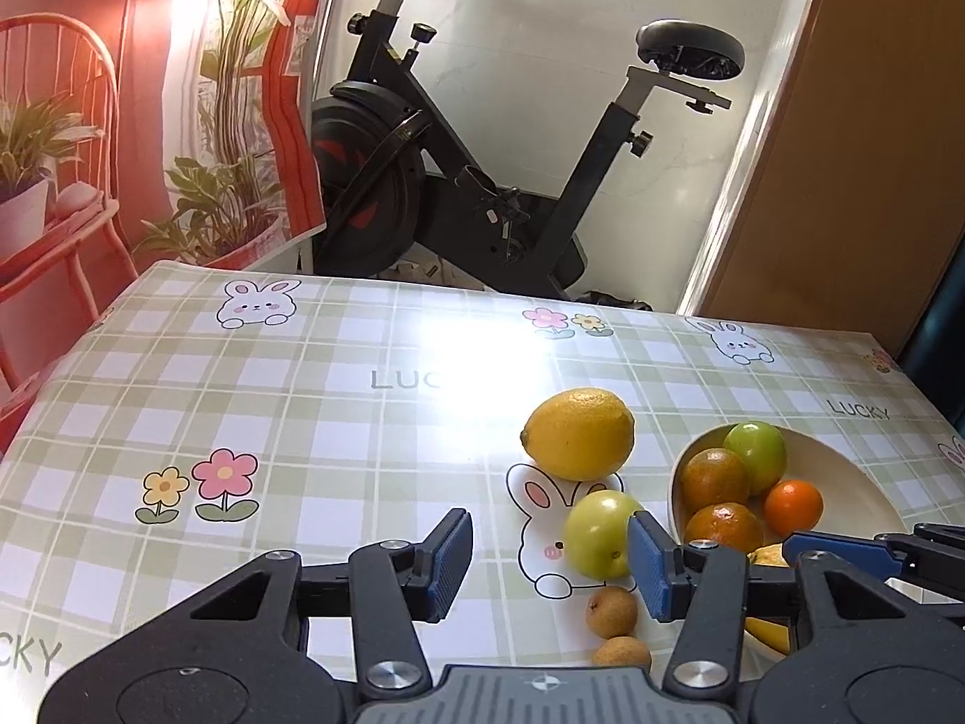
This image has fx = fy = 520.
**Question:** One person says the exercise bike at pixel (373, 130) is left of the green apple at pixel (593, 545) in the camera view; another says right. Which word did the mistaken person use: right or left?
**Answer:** right

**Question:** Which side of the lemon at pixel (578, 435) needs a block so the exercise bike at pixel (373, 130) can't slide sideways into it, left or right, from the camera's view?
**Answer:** left

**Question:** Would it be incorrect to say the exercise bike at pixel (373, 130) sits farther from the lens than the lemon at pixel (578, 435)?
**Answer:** no

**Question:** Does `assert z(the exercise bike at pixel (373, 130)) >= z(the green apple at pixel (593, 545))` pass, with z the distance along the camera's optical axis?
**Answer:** yes

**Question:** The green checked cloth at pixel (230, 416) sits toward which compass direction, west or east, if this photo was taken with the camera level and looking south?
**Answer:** east

